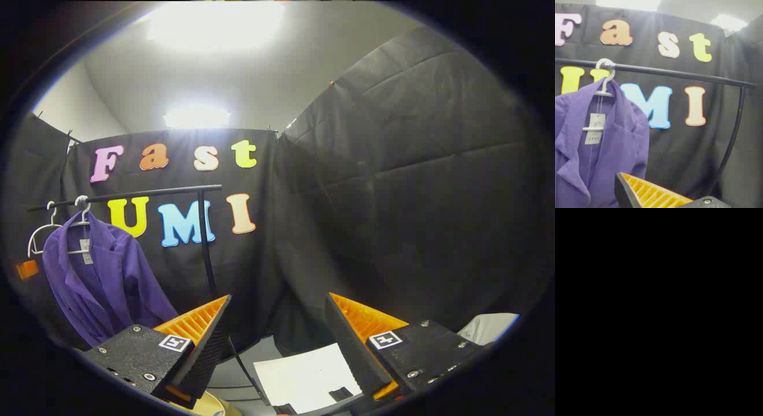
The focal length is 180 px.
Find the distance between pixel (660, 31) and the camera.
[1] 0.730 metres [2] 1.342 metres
2
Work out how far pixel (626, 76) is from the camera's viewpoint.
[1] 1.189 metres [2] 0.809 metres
1
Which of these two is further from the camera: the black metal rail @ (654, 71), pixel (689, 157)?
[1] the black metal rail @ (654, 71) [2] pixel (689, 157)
2
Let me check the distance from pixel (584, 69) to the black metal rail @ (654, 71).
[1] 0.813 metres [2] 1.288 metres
1
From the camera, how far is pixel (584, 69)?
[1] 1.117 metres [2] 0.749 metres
1
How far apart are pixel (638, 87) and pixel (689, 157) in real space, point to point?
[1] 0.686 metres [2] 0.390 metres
1
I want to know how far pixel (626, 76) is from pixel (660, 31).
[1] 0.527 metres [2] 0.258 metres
1
